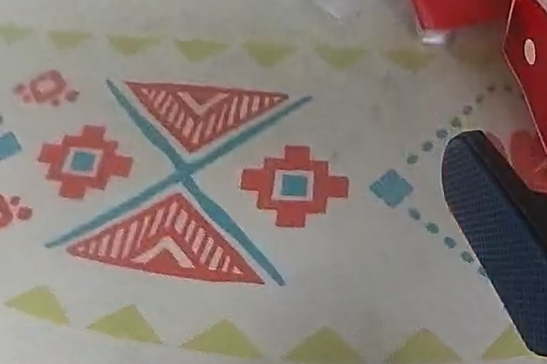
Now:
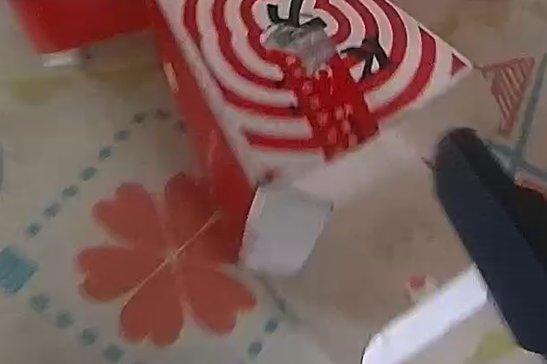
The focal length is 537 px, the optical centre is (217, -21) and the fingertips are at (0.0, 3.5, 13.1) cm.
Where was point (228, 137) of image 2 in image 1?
out of view
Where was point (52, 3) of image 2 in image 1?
out of view
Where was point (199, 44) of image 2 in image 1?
out of view
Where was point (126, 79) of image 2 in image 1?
[479, 60]
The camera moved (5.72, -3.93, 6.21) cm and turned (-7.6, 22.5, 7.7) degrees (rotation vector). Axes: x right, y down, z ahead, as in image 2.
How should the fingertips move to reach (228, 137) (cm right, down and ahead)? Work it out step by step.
Match in image 1: out of view, so can't triangulate
Estimated depth ~ 11.6 cm
Right of the camera = (x - centre x) * depth / focal length = (228 - 217) * 11.6 / 537 = 0.2 cm
Down from the camera = (y - centre y) * depth / focal length = (137 - (-21)) * 11.6 / 537 = 3.4 cm
Offset = (right, down, depth) - fingertips = (0.2, 3.4, 11.6) - (0.0, 3.5, 13.1) = (0.2, -0.1, -1.5) cm
Would closing now pinch that exact spot? yes
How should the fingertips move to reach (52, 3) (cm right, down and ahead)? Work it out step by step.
Match in image 1: out of view, so can't triangulate
Estimated depth ~ 17.0 cm
Right of the camera ~ -5.4 cm
Down from the camera ~ 0.8 cm
Offset = (right, down, depth) - fingertips = (-5.4, 0.8, 17.0) - (0.0, 3.5, 13.1) = (-5.4, -2.7, 3.9) cm
Would closing now pinch that exact spot? no
